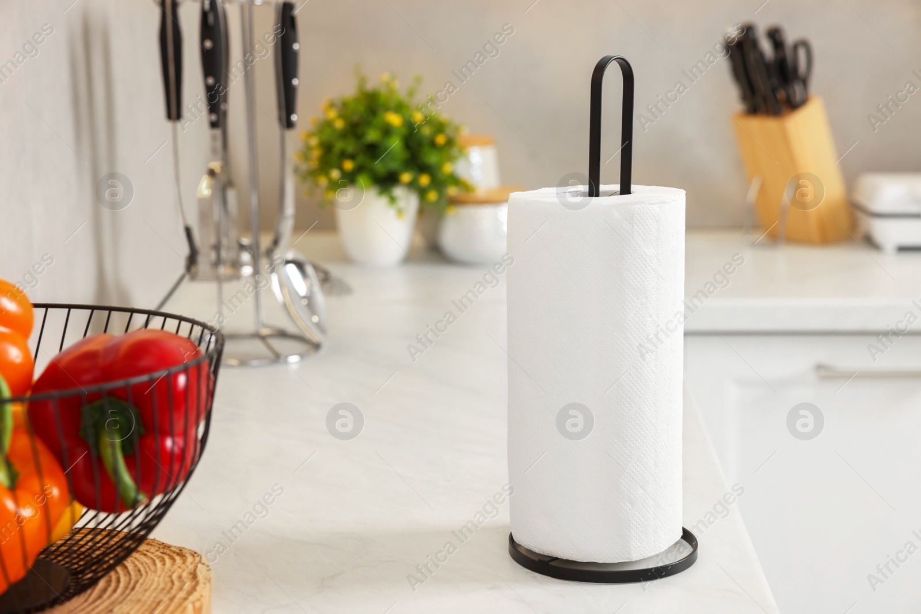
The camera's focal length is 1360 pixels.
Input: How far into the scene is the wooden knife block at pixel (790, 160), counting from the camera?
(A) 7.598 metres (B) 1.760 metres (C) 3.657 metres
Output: (B) 1.760 metres
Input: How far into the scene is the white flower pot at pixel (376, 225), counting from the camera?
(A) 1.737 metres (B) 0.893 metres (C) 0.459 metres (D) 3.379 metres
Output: (A) 1.737 metres
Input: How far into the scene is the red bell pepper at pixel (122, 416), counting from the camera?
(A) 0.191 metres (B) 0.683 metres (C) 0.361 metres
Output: (B) 0.683 metres
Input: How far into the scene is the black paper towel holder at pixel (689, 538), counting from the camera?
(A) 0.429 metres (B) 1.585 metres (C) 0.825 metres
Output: (C) 0.825 metres
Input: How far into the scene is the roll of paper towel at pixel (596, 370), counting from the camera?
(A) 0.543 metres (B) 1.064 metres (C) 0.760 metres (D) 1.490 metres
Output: (C) 0.760 metres
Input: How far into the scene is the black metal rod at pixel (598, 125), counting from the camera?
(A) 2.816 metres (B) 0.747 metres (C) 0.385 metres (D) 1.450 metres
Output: (B) 0.747 metres
